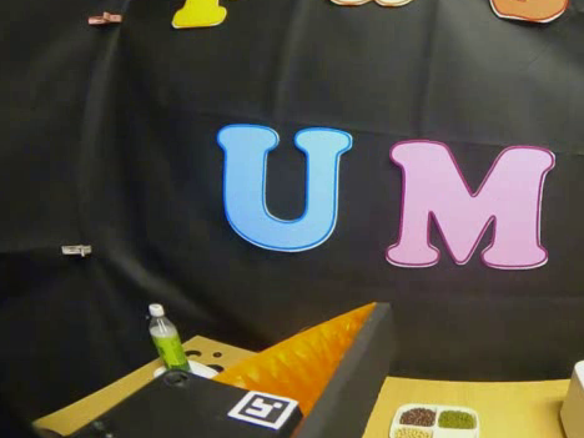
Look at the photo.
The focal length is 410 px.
The picture puts the white divided dish at (436, 428) at a depth of 65.5 centimetres.
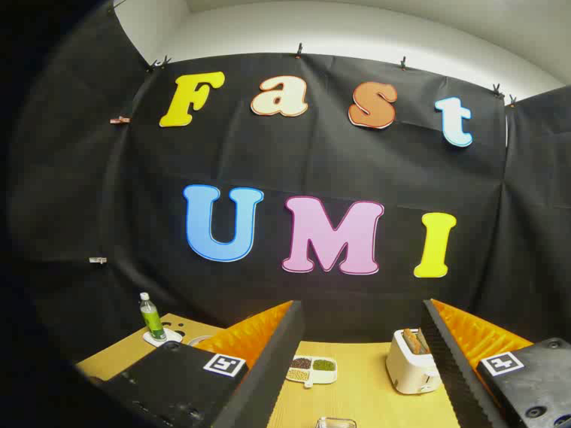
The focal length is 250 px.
The picture puts the square coded marker at (224, 364) at a depth of 7.3 centimetres.
